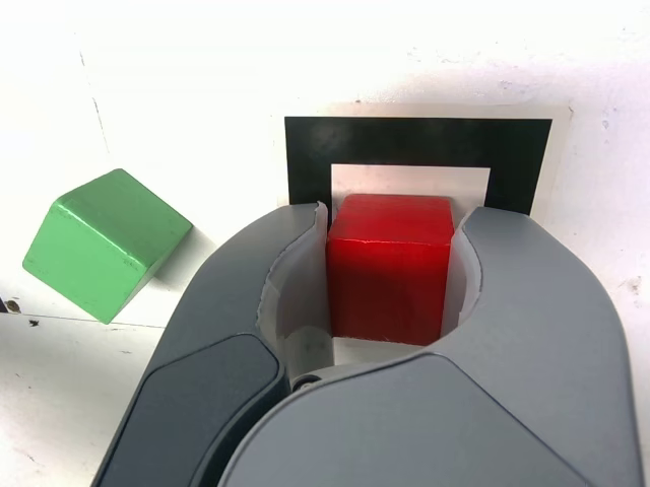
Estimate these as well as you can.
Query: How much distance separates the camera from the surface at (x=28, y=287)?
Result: 21 centimetres
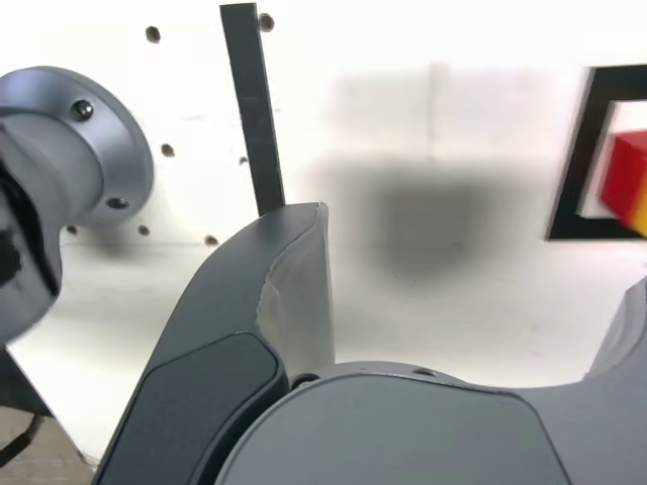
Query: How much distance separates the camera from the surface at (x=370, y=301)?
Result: 30 centimetres
